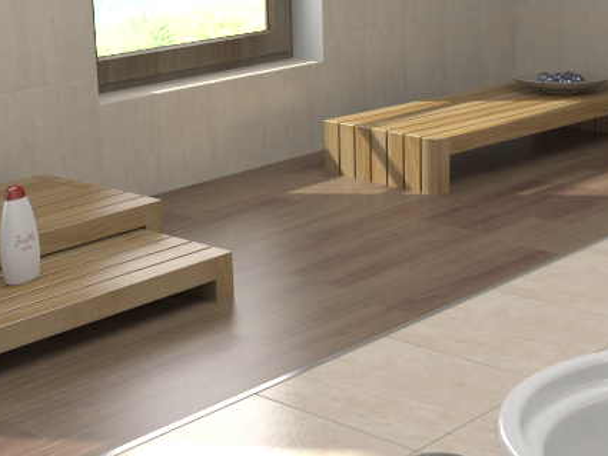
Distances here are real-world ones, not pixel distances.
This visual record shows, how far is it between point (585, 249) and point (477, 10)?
256 centimetres

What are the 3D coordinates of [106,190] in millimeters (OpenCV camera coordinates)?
(-654, -123, 4181)

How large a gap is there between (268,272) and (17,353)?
0.93 metres

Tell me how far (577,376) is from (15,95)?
2.29m

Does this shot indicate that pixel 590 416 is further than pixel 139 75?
No

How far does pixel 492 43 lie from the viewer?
6.57 metres

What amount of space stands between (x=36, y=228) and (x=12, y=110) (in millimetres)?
1055

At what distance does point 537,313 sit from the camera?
140 inches

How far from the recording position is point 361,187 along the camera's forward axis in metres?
5.02

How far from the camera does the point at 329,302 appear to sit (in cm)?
371

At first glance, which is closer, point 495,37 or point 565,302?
point 565,302

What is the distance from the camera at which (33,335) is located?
325cm

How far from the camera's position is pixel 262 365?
10.7ft

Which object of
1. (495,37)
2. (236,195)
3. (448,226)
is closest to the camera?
(448,226)

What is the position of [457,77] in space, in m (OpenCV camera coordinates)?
(0.77, -0.75, 6.39)

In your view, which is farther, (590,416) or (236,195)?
(236,195)

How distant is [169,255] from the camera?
12.2ft

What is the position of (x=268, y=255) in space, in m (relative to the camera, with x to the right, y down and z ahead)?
(-0.12, 0.09, 4.18)

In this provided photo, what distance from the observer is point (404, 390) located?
3068mm

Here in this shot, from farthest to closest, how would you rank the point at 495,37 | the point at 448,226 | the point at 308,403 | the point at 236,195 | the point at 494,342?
the point at 495,37 → the point at 236,195 → the point at 448,226 → the point at 494,342 → the point at 308,403

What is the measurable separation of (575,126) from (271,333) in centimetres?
299

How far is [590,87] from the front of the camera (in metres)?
5.61

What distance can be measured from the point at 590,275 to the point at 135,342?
1.41 metres
